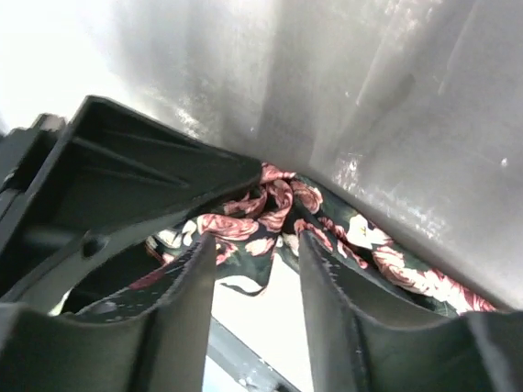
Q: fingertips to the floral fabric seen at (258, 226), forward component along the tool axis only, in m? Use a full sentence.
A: Measured along the approach axis, the fingertips are short of the floral fabric by 0.011 m.
